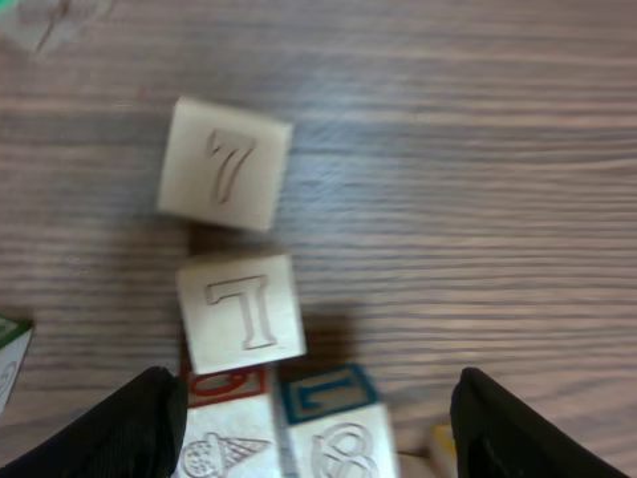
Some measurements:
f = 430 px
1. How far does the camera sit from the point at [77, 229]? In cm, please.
Estimated at 13.6 centimetres.
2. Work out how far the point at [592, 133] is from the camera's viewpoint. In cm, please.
The point at [592, 133] sits about 16.2 centimetres away.
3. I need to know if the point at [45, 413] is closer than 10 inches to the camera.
yep
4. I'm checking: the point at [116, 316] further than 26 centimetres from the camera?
nope
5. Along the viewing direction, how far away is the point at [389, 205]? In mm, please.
That's 152 millimetres.
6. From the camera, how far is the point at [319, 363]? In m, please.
It's roughly 0.154 metres from the lens.
